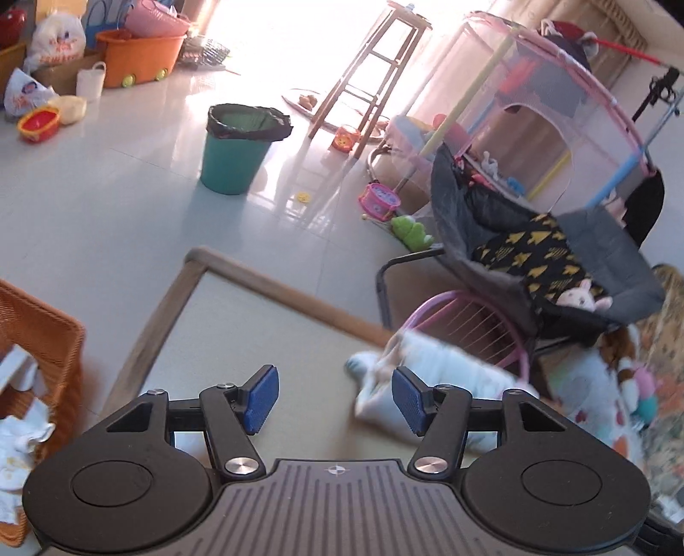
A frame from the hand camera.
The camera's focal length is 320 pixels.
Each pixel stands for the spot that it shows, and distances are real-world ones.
How far is the spot at pixel (525, 97) from the spot at pixel (184, 56)? -> 2.226 m
Where along the depth axis is the spot at pixel (268, 133), counting from the camera? -> 0.834 m
How far away from the viewer does the spot at pixel (540, 177) sit? -> 2.014 m
